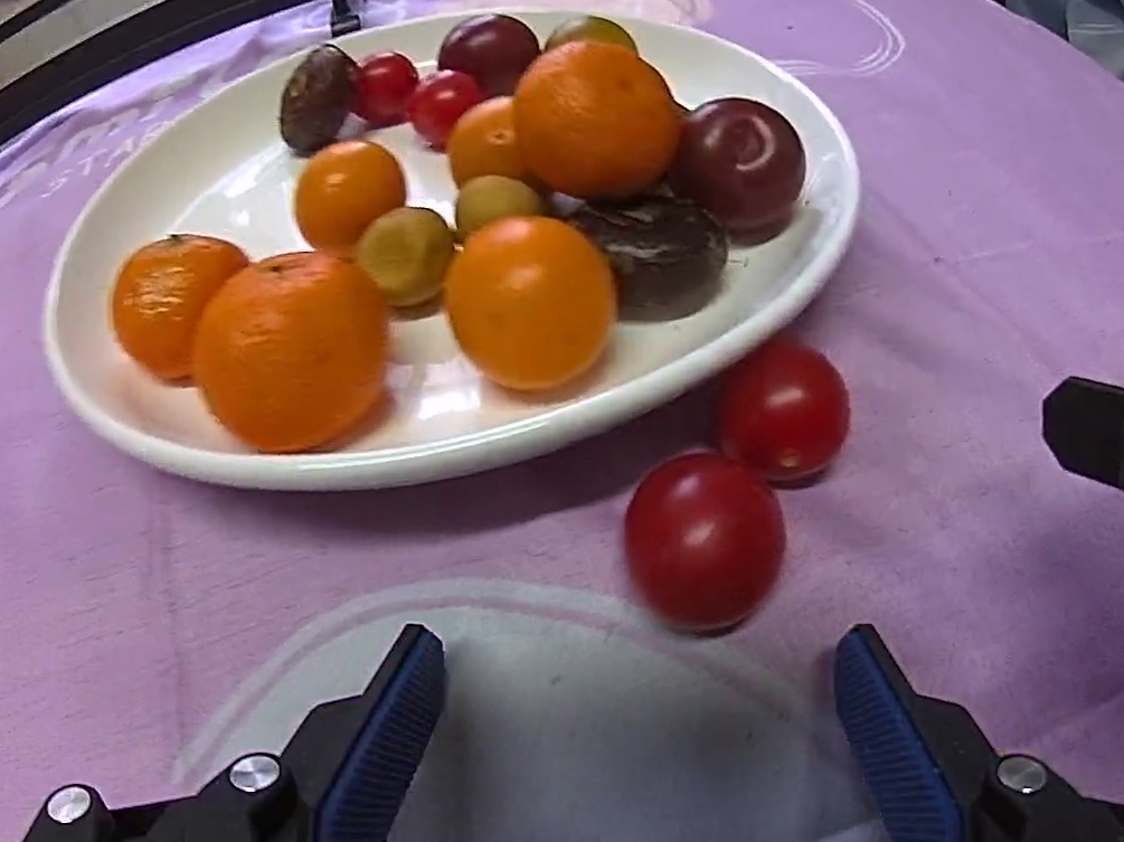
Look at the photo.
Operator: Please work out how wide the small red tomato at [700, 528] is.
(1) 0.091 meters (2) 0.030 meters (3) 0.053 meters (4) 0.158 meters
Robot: 2
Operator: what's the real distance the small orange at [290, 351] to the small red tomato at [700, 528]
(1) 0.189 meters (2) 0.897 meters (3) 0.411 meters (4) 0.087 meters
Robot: 4
